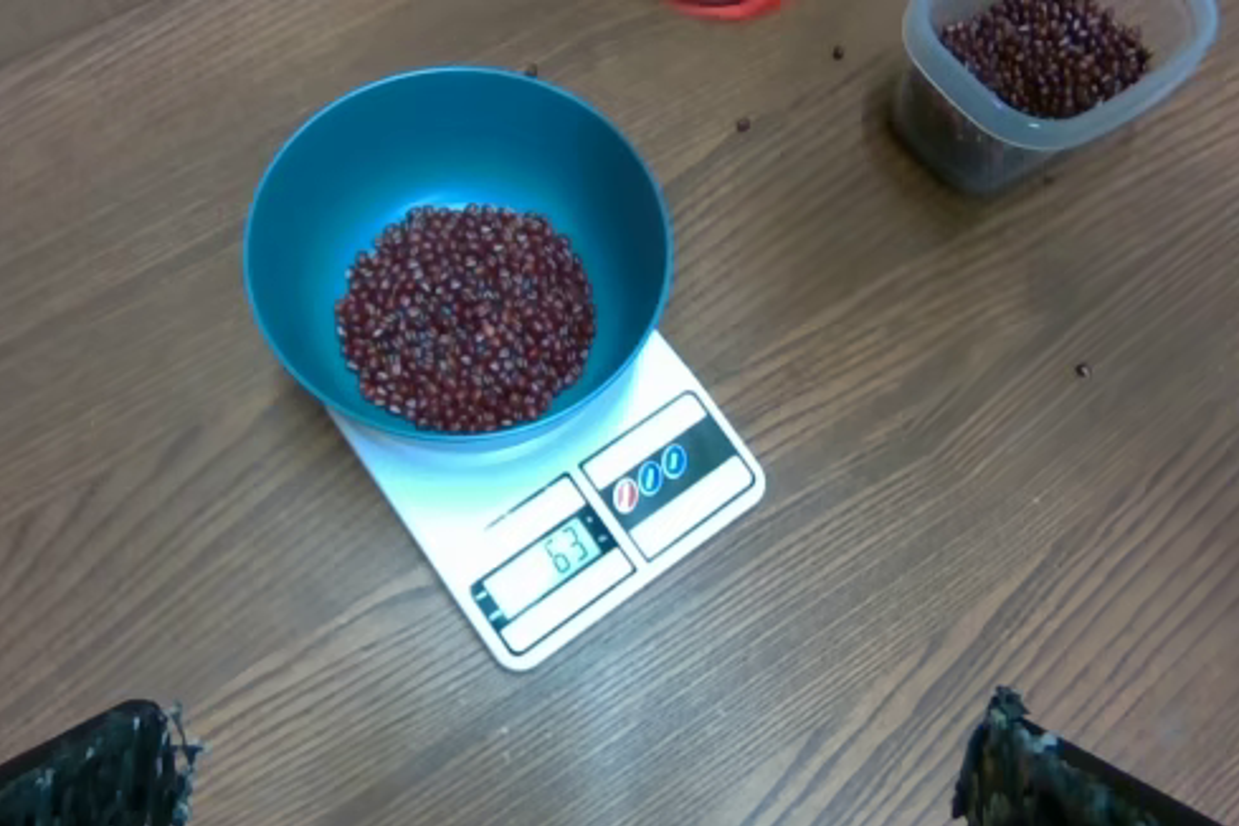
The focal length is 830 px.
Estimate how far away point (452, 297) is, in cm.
36.9
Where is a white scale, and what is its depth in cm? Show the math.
Position in the image: (553, 520)
Edge pixels: (424, 550), (690, 373)
Size in the image = sqrt((690 - 424)**2 + (550 - 373)**2) = 320 px
True size ~ 15.1 cm
Depth = focal length * true size / size in the image = 830 * 15.1 / 320 = 39.2 cm
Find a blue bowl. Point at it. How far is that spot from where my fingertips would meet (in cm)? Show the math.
Where the fingertips would meet: pixel (572, 750), depth ~ 9.5 cm
Blue bowl: pixel (457, 135), depth ~ 37.2 cm
Ahead = object depth - fingertip depth = 37.2 - 9.5 = 27.7 cm
Right of the fingertips ~ -5.5 cm
Down from the fingertips ~ -18.0 cm
Total distance = sqrt(ahead**2 + right**2 + down**2) = sqrt(27.7**2 + (-5.5)**2 + (-18.0)**2) = 33.5 cm
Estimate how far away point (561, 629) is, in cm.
36.5
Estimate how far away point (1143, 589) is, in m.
0.40
